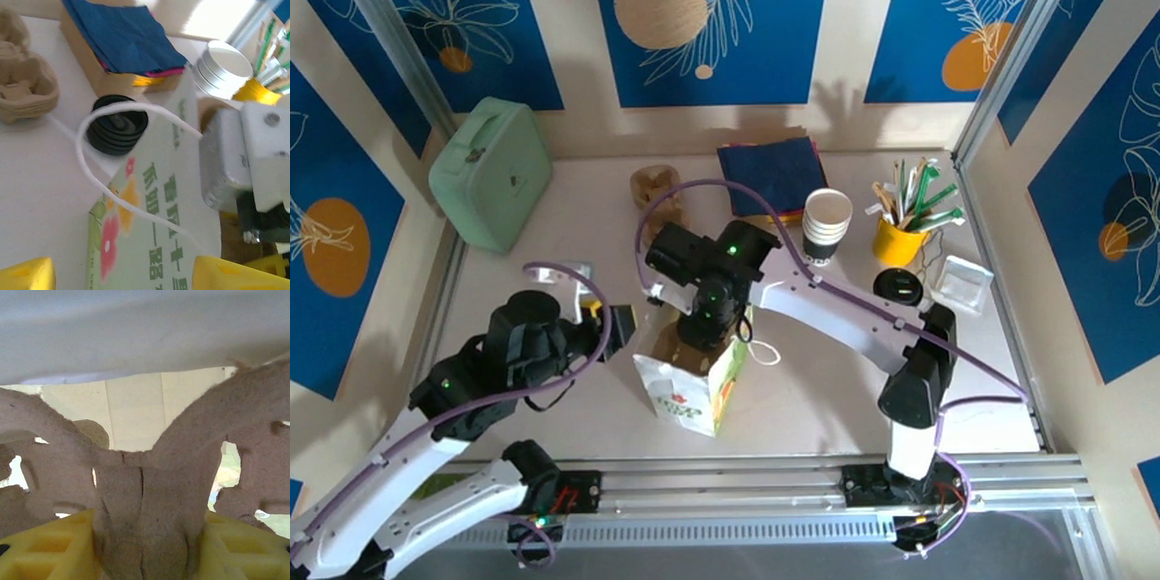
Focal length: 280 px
How far apart are the fingertips and the round black ridged lid at (x=119, y=126)? Reply in plain English. -> About 35.1 cm.
